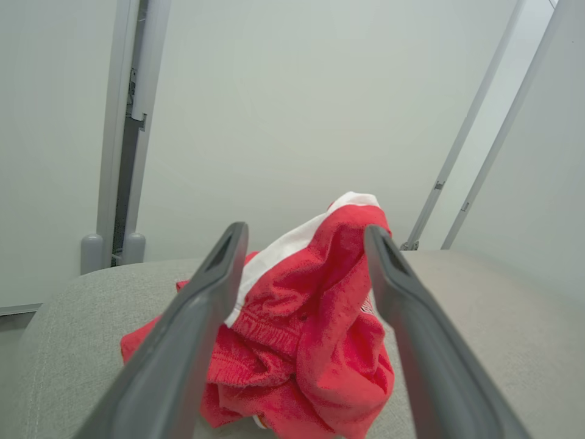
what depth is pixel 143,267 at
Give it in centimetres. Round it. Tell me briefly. The camera is separated from pixel 143,267 by 41cm.
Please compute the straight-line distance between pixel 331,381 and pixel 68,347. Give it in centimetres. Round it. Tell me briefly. The Euclidean distance from pixel 331,381 to pixel 68,347 measures 25cm.
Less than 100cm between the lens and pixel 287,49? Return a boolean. true
